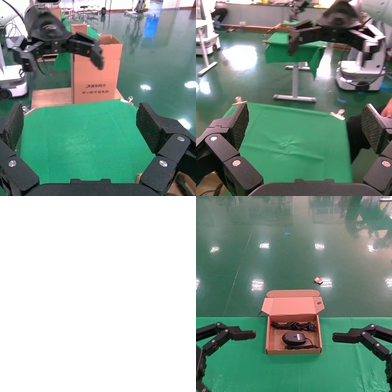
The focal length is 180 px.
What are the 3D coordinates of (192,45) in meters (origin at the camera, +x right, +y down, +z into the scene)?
(1.634, -0.909, 3.401)

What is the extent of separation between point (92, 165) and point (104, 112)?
0.337 meters

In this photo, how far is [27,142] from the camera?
0.714 m

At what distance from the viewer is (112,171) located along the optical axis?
63.8cm

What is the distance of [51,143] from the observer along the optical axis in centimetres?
71.8

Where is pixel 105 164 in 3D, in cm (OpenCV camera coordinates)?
(2.4, 24.5, 66.0)

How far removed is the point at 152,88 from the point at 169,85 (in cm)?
22.9

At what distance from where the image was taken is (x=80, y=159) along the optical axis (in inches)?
26.35

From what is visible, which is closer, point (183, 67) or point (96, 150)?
point (96, 150)

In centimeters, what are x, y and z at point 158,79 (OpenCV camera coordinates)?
(72.9, -23.3, 234.0)

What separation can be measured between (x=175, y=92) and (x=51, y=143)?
1.752 meters

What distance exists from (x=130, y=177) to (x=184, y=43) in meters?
3.373

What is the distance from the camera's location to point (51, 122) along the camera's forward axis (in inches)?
32.68

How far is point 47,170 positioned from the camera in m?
0.609

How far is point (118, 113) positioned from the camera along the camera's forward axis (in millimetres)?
932

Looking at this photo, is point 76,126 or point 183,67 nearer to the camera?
point 76,126

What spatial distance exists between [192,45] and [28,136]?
3.462m

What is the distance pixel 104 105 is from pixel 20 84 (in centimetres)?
128.0

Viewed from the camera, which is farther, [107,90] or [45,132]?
[107,90]

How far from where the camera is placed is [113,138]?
77.9 centimetres

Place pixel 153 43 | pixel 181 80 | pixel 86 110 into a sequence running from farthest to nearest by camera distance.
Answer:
pixel 153 43 → pixel 181 80 → pixel 86 110

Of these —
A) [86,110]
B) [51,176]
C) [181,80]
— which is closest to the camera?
[51,176]

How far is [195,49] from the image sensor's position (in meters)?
3.302
